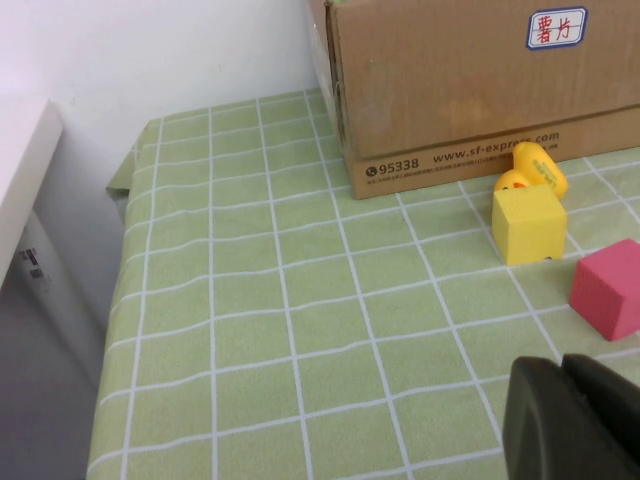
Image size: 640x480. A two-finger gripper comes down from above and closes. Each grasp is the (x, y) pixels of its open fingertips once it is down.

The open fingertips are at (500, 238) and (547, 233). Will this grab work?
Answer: No

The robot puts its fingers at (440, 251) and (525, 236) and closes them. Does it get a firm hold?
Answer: No

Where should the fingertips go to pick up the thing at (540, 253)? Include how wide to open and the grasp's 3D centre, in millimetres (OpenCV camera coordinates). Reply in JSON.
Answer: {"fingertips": [[479, 240], [569, 232]], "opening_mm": 59, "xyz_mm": [142, -8, 414]}

